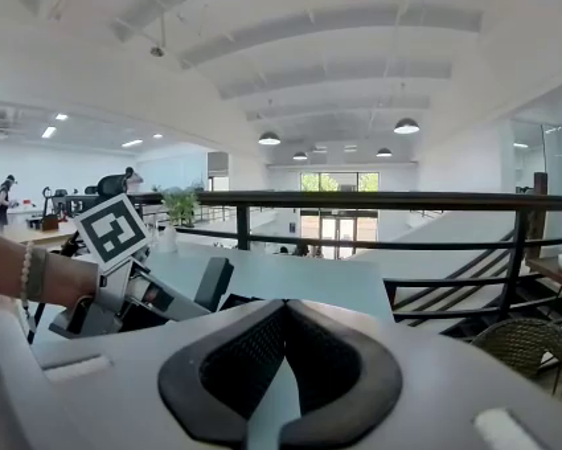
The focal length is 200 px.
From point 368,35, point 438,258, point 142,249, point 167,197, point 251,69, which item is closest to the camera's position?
point 142,249

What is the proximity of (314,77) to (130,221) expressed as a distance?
497.8 centimetres

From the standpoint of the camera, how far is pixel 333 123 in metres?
5.400

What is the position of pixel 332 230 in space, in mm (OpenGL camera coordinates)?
(2077, -257, -7927)

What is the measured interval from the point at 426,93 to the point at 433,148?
59.97 inches

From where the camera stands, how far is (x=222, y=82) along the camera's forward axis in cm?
409.1

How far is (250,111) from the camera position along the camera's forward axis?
537.2cm

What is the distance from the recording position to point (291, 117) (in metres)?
5.046

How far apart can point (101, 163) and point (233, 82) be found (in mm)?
5219

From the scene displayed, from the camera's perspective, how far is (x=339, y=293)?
0.541 m

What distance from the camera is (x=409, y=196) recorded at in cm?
73.4

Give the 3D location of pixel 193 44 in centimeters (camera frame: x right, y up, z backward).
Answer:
(-165.4, 329.7, -266.6)

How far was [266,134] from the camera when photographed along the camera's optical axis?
4333 millimetres

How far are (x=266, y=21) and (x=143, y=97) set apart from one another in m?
2.829

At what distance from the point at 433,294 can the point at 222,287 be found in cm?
259.1

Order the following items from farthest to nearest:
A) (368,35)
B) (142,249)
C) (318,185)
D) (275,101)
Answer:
(318,185) → (275,101) → (368,35) → (142,249)

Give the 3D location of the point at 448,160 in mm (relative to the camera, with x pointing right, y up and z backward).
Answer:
(4017, 1438, -3756)

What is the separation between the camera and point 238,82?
13.582 ft

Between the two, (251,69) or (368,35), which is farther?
(251,69)

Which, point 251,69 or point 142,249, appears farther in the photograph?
point 251,69

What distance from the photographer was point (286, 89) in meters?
4.150

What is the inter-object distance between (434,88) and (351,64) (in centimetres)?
215.6
